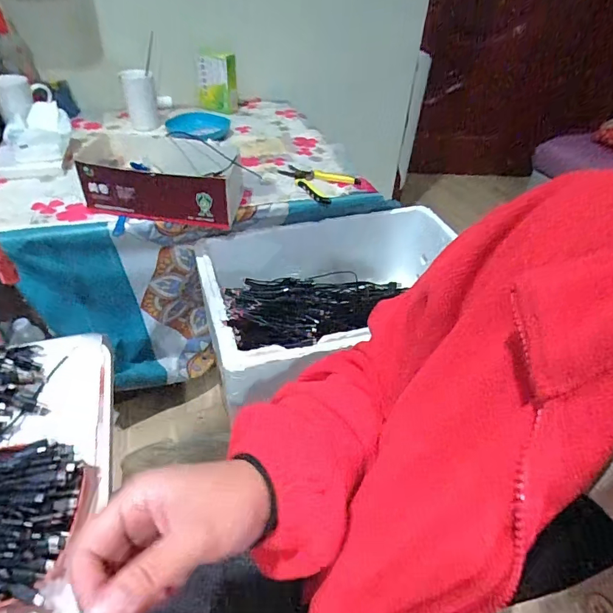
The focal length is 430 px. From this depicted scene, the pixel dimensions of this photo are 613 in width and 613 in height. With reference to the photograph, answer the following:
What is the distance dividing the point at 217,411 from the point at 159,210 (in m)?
0.55

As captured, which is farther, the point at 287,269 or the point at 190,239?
the point at 287,269

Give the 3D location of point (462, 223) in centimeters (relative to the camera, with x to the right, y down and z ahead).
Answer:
(68.7, -36.6, 190.1)

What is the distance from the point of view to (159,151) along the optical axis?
2.545 feet

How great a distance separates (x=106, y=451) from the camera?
1.474ft

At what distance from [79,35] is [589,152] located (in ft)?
5.49

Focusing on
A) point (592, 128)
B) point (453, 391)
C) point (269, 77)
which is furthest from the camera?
point (592, 128)

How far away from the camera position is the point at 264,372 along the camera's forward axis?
65.5 cm

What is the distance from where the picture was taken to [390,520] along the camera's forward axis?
253 millimetres

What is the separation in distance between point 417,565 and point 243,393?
1.570 ft

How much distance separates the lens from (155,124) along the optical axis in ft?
3.29

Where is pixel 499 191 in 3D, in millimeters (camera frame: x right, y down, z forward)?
(896, -535, 2001)

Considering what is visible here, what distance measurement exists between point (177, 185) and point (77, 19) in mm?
601

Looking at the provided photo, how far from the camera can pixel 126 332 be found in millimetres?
910

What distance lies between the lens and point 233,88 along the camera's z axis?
1.10m

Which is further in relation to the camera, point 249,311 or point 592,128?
point 592,128

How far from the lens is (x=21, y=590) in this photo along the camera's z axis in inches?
12.74

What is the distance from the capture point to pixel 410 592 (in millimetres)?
217

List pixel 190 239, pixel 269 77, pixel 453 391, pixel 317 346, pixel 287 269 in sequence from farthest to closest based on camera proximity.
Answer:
pixel 269 77 → pixel 287 269 → pixel 190 239 → pixel 317 346 → pixel 453 391

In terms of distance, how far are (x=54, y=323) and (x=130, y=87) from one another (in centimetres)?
52.5

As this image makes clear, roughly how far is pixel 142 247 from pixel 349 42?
0.63 meters

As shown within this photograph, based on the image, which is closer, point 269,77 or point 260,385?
point 260,385

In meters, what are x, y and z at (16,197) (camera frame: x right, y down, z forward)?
(-0.507, -0.191, 0.754)
